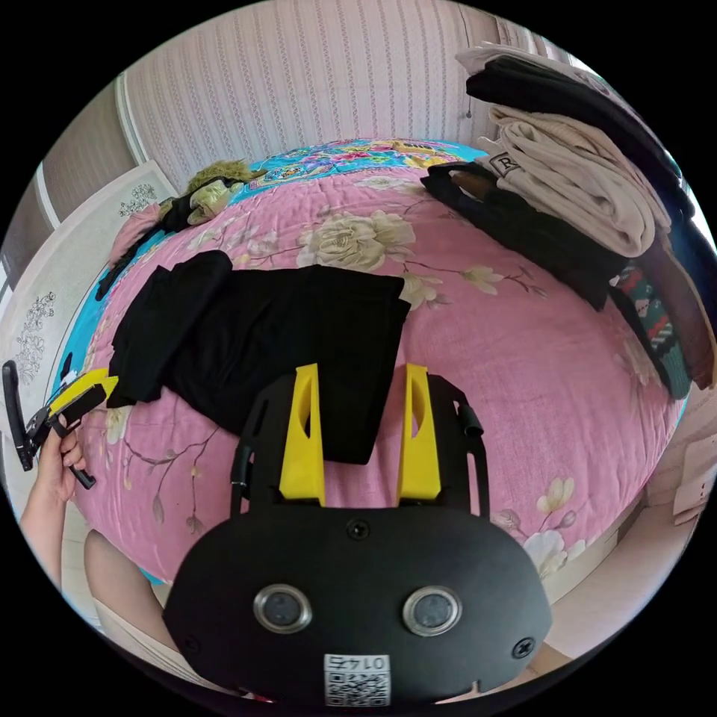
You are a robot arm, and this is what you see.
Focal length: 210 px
does pixel [399, 214] sit closer to the lens than pixel [206, 408] does
(A) No (B) Yes
(A) No
Between pixel [275, 331] and pixel [420, 187], what's closest to the camera?
(A) pixel [275, 331] (B) pixel [420, 187]
(A) pixel [275, 331]
Which of pixel [302, 466] and pixel [304, 243] is at the front, depth-wise?
(A) pixel [302, 466] (B) pixel [304, 243]
(A) pixel [302, 466]
Estimate how far from the lens pixel [307, 455] is.
(A) 70mm (B) 39mm
(A) 70mm
